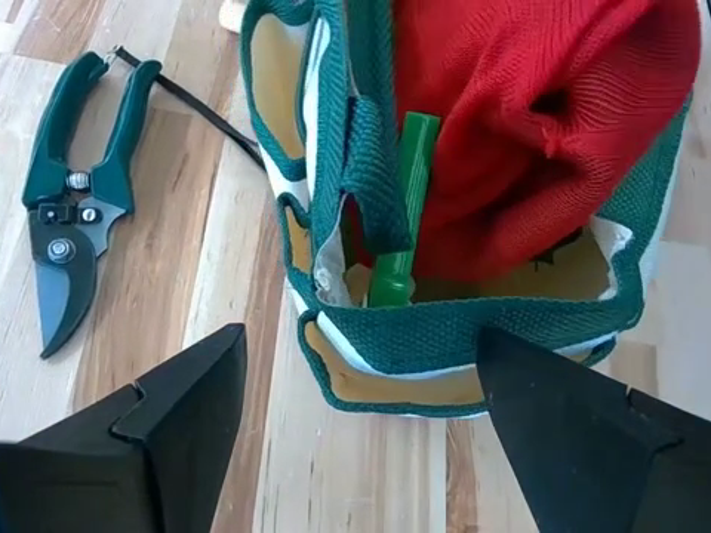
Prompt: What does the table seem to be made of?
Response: It seems to be made of wood.

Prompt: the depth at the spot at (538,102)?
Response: 128 mm

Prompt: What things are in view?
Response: There are green-handled pruning shears, a bag with green trim, a red knitted item and a green handle in the bag, a wooden surface, and the black gripper jaws.

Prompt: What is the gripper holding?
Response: The gripper isn't holding anything; its jaws are open.

